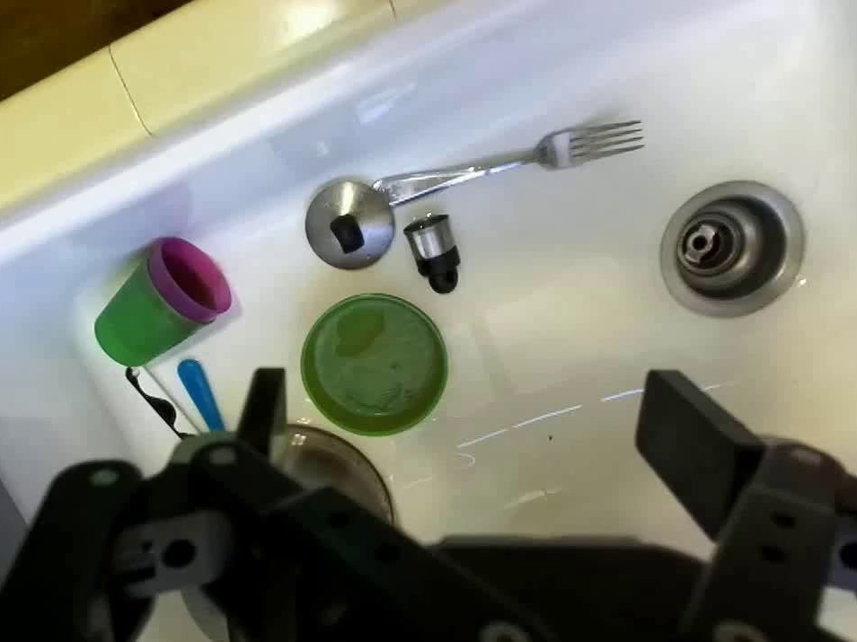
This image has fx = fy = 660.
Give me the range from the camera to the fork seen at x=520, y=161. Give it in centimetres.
52.5 cm

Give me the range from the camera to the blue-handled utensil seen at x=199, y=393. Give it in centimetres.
60.3 cm

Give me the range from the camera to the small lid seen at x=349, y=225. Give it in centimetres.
54.0 cm

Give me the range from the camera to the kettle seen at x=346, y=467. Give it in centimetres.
55.7 cm

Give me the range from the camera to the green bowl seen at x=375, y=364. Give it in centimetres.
55.5 cm

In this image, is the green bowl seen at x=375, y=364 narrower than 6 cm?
nope

